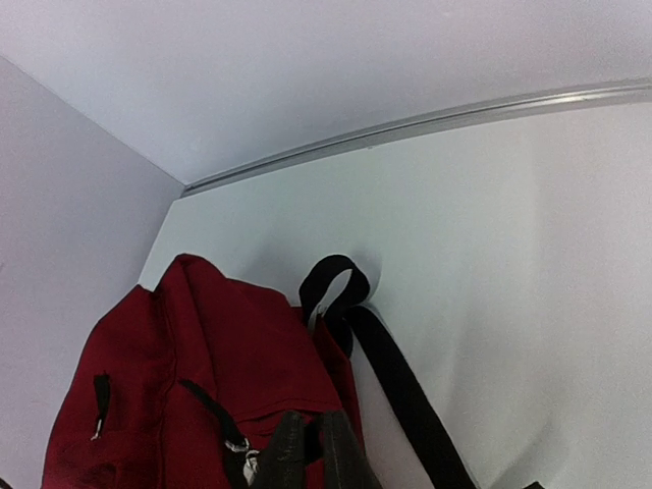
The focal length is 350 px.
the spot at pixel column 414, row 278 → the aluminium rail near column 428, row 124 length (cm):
17.1
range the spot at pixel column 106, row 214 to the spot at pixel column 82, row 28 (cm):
36.0
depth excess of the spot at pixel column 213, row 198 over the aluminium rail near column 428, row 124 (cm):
21.1
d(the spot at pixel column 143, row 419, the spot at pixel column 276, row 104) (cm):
37.3
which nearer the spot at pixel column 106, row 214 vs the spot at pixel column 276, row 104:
spot at pixel column 276, row 104
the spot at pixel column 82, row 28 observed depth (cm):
33.8
